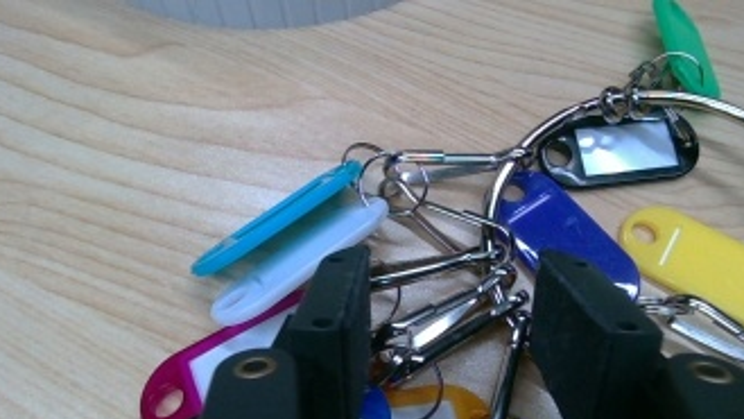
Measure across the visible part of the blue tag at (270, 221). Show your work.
Real size ≈ 4.6 cm
Opposite edges: (196, 272), (359, 163)
Size in pixels = sqrt((359 - 196)^2 + (272 - 163)^2) = 196 px
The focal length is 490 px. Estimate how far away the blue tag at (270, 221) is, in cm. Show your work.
Depth = focal length * real size / size in pixels = 490 * 4.6 / 196 = 11.5 cm
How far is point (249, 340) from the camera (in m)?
0.111
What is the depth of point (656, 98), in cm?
14.2
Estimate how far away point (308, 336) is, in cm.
6.8
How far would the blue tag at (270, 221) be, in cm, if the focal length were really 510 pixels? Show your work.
Depth = focal length * real size / size in pixels = 510 * 4.6 / 196 = 12.0 cm
